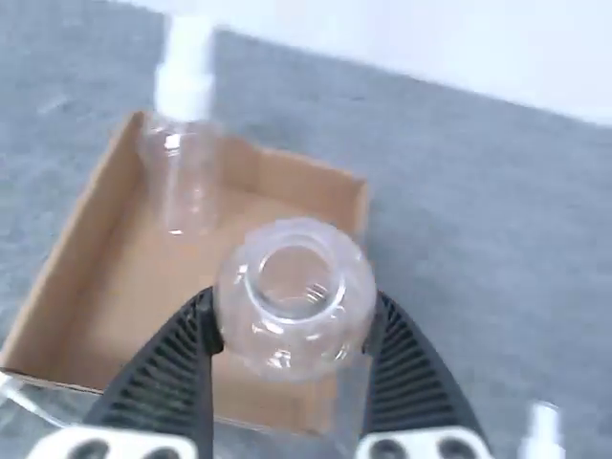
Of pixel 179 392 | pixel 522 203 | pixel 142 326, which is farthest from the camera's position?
pixel 522 203

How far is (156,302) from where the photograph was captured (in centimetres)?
31.5

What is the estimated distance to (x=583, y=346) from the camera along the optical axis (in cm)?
36.9

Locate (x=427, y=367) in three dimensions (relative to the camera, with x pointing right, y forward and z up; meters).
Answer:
(0.025, 0.096, -0.031)

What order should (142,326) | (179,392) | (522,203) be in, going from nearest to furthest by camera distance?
(179,392) < (142,326) < (522,203)

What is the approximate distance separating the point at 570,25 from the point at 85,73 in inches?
19.36

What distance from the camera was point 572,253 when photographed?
1.378ft

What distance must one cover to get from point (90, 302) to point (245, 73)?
0.289 metres

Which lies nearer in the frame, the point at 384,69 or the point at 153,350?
the point at 153,350

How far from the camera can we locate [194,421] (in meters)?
0.084

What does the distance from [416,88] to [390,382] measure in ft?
1.523

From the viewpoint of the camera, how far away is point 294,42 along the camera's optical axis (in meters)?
0.512

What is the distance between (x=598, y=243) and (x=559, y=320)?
10.5 cm

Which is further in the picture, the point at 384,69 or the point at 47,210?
the point at 384,69

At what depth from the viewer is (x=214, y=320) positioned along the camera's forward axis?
0.390 ft

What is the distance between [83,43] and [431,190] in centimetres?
37.7

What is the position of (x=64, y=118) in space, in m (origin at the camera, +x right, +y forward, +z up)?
(-0.227, 0.394, 0.102)

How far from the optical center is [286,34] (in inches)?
19.86

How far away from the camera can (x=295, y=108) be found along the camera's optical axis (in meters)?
0.456

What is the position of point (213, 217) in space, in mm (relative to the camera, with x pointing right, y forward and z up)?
(-81, 349, 10)

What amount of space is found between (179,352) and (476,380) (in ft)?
0.997

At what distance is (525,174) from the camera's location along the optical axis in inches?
18.11

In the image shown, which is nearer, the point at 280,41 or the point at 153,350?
the point at 153,350
